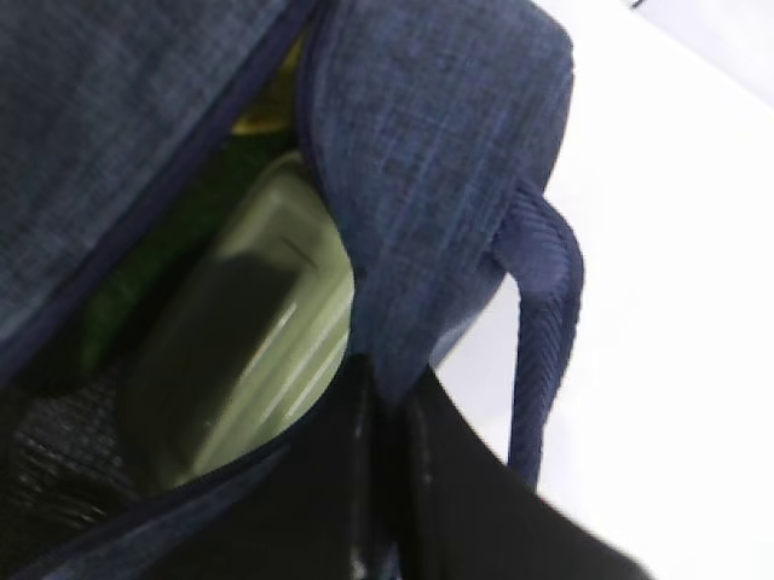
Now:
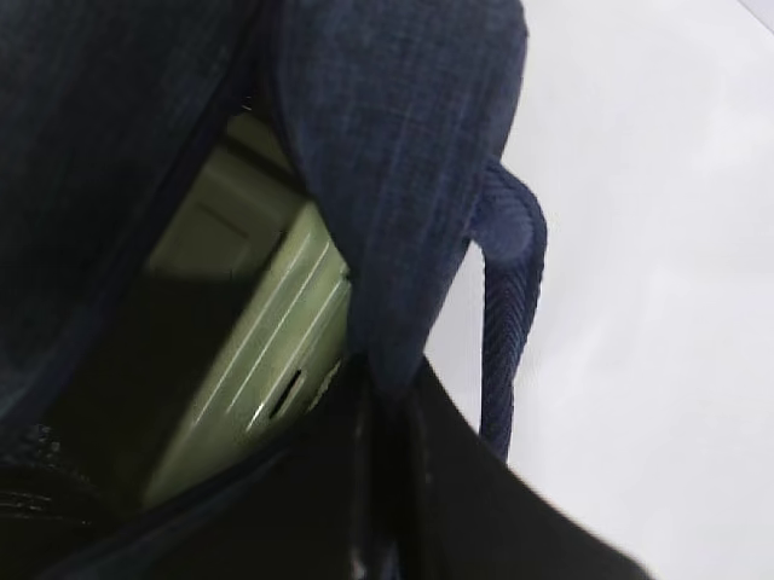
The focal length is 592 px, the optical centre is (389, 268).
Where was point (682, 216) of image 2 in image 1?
[725, 299]
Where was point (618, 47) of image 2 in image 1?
[651, 151]
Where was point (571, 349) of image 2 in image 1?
[623, 424]
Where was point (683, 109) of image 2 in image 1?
[718, 201]
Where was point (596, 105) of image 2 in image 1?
[634, 202]
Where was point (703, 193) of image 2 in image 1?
[743, 277]
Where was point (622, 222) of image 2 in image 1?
[665, 305]
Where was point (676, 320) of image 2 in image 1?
[726, 397]
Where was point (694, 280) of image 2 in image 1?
[742, 359]
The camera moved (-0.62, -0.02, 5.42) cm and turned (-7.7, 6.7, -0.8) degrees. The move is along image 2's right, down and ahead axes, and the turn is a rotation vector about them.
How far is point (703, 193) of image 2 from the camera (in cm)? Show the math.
Same point in image 1: (743, 277)
Lens distortion: small
With the camera's turn undone = (743, 277) rotated by (7.7, -6.7, 0.8) degrees = (657, 203)
Parallax in x = 657 − 703 = -46 px
Pixels from centre = 657 − 389 = 268 px
Depth = (focal length × move right − pixels from centre × move ahead) ÷ parallax = (592 × (-0.62) − 268 × 5.42) ÷ (-46) = (-367.04 − 1452.56) ÷ (-46) = -1819.6 ÷ (-46) = 39.6 cm
